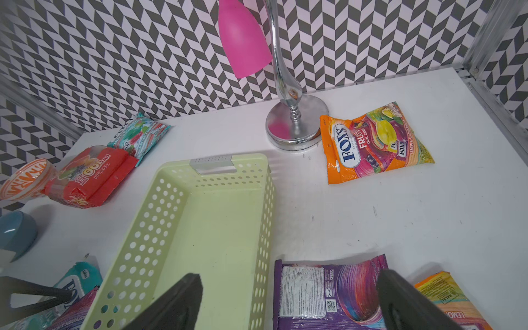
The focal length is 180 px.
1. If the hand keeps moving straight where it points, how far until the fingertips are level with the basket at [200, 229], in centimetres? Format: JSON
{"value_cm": 19.7}
